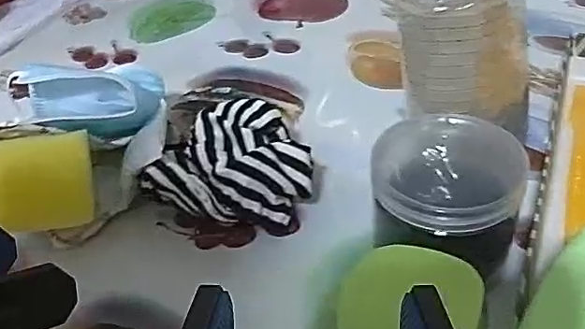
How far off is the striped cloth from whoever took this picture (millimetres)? 279 millimeters
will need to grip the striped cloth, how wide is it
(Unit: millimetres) 74 millimeters
